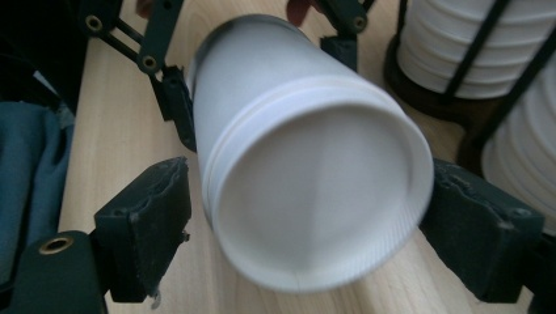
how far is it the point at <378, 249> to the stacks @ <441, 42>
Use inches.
5.5 inches.
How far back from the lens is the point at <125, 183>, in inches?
8.5 inches.
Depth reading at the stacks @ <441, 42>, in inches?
6.6 inches.
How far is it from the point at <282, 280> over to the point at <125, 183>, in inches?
6.9 inches.
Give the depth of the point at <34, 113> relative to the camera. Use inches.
10.8 inches.
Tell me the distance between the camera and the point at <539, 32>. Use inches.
5.6 inches.
